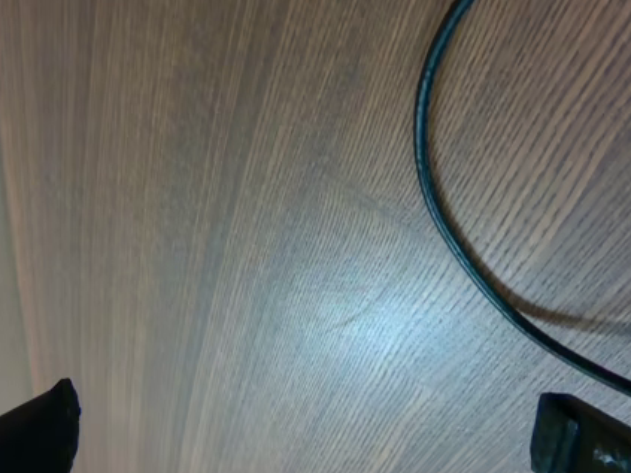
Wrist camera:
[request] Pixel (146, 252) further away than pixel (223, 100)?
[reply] Yes
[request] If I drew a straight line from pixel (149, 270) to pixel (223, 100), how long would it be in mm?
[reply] 150 mm
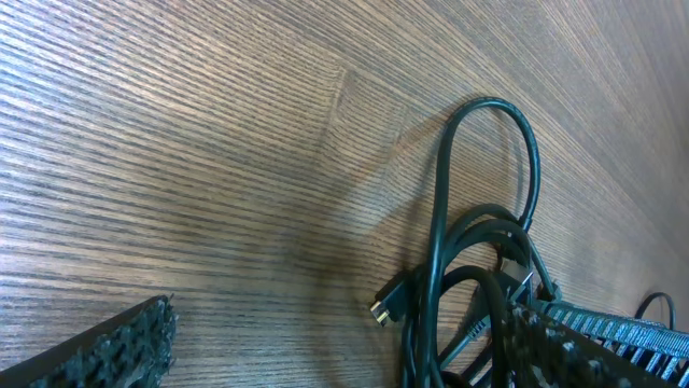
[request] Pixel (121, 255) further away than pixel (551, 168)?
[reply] No
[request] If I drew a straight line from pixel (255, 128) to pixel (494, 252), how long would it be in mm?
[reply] 168 mm
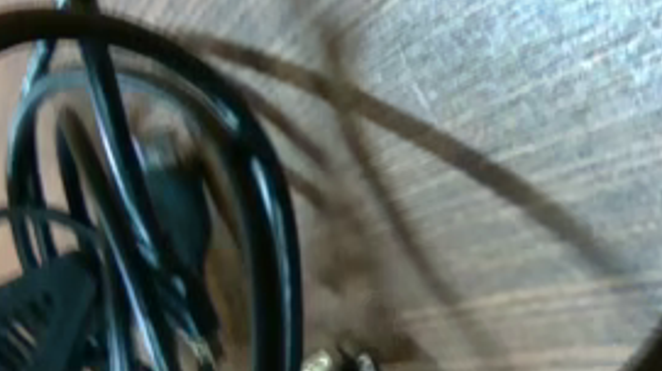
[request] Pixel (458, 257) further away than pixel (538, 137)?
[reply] Yes
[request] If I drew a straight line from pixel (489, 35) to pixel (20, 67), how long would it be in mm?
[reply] 251 mm
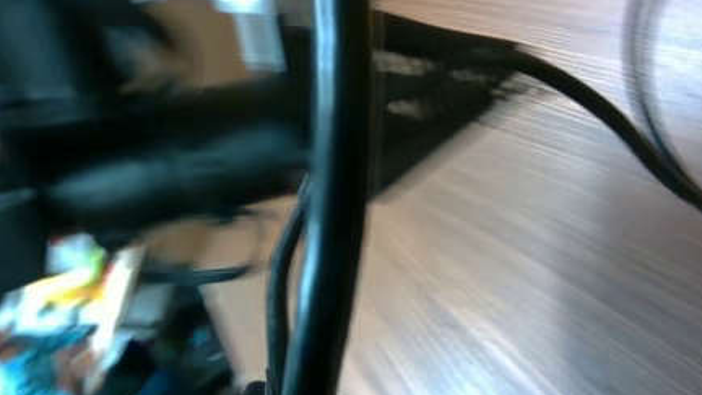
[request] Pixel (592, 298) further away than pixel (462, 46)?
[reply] Yes
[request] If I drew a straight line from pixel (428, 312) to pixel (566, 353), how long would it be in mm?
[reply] 109 mm
